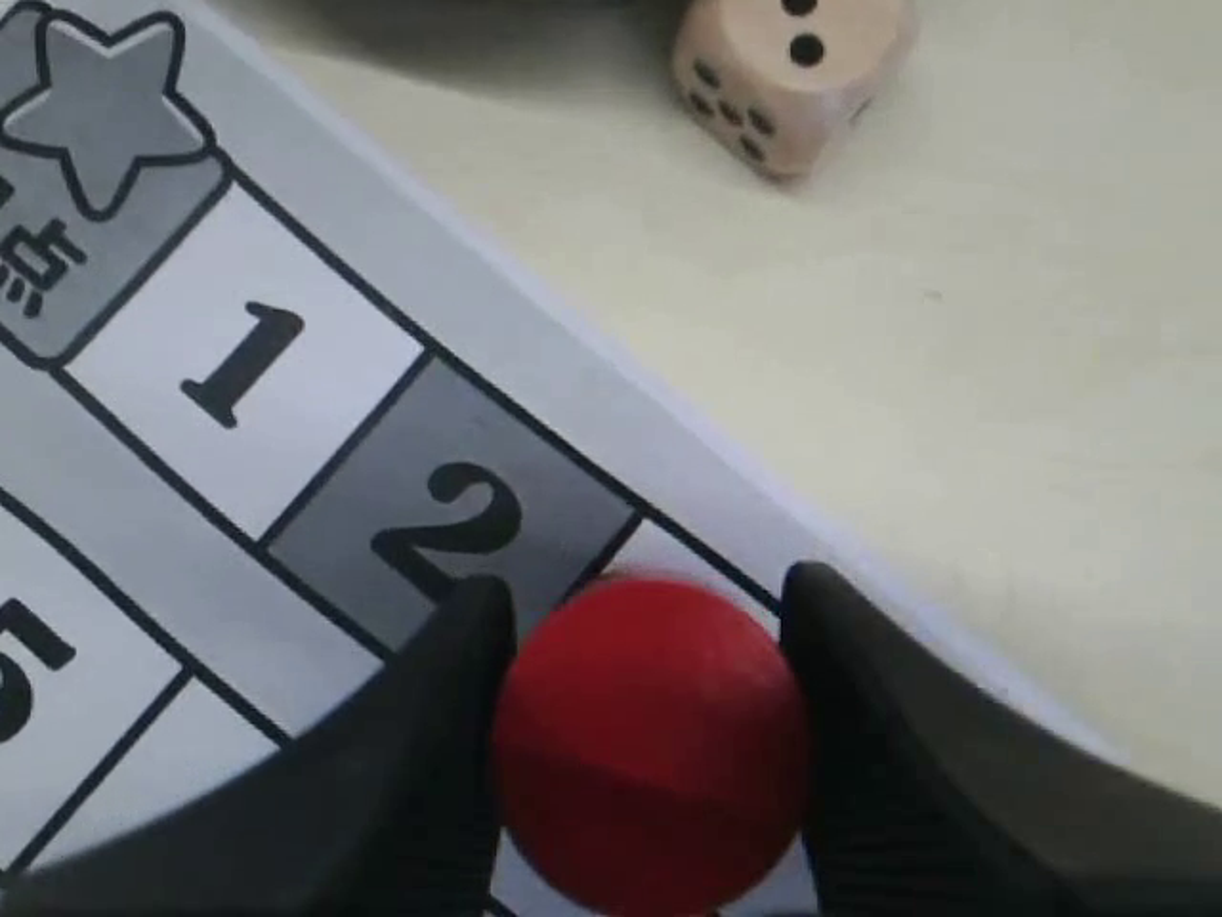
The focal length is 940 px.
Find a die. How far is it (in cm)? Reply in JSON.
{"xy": [774, 75], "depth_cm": 13.9}
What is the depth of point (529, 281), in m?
0.164
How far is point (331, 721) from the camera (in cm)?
8.2
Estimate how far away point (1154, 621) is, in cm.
15.7
